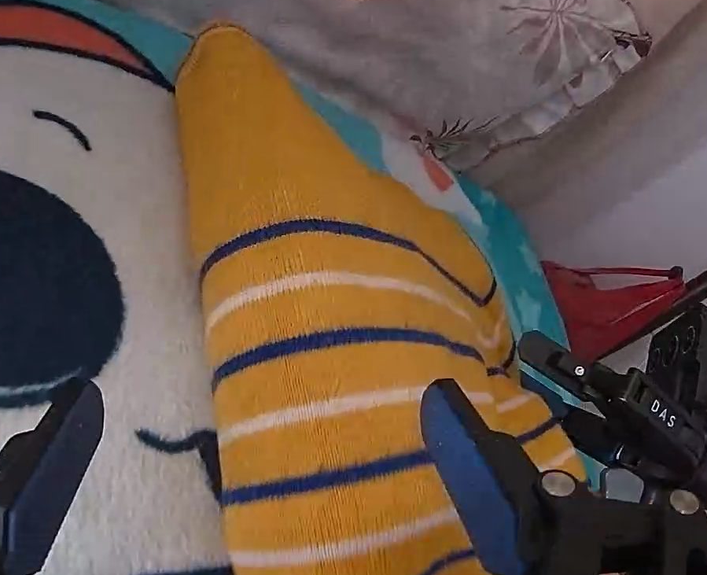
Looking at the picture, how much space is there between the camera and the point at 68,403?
88 millimetres

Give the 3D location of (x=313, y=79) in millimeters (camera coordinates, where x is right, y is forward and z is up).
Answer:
(-26, 332, 153)

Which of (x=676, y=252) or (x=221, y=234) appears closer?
(x=221, y=234)

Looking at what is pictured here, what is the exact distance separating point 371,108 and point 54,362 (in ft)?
1.038

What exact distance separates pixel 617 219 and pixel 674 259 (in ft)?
0.568

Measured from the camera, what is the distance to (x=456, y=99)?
386 millimetres

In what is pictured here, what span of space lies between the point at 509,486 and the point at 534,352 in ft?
0.648

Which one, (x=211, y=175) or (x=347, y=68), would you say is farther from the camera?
(x=347, y=68)

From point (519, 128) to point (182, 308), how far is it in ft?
1.350

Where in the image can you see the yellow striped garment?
(329, 376)

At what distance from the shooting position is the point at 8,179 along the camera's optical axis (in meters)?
0.146

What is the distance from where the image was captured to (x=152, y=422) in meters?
0.158

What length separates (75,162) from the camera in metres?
0.174

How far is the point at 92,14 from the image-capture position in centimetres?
21.6

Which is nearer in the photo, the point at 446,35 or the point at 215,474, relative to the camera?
the point at 215,474

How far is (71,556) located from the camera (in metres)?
0.114

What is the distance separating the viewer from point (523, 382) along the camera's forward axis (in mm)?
312

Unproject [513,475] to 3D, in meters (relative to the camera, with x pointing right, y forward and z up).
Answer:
(0.031, 0.082, -0.035)
